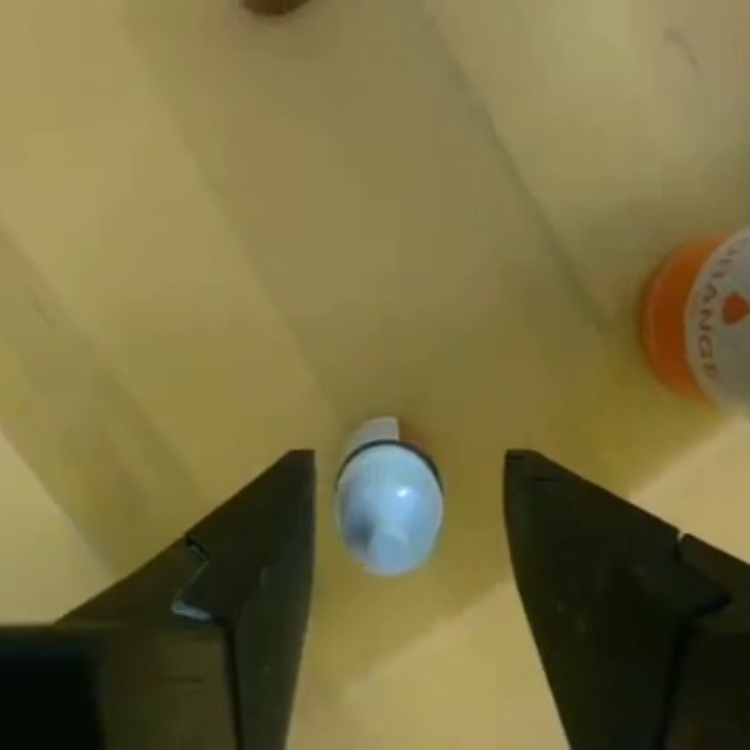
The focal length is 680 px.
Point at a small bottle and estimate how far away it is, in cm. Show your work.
Location: (388, 494)
Edge pixels: (336, 496), (442, 496)
Span in the image = 442 − 336 = 106 px
Actual span ≈ 1.6 cm
Distance = focal length × actual span ÷ span in the image = 680 × 1.6 ÷ 106 = 10.3 cm
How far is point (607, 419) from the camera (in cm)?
13.9
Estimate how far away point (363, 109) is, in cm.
13.5
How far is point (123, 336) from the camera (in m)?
0.141
